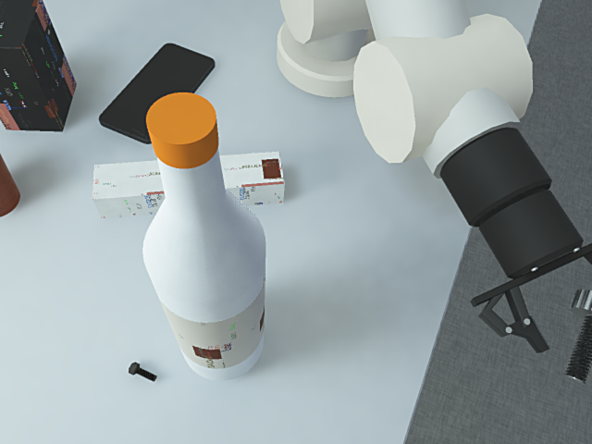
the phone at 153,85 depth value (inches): 24.8
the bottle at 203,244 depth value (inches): 10.9
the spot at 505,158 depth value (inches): 15.8
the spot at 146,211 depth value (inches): 21.2
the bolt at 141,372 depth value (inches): 17.8
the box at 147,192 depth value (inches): 20.3
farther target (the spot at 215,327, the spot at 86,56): spot at 86,56
